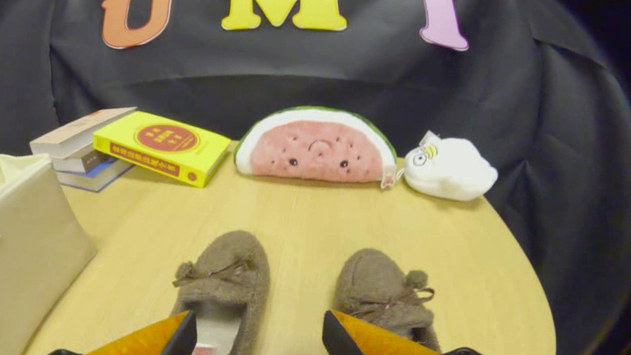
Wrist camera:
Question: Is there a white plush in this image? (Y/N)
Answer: Y.

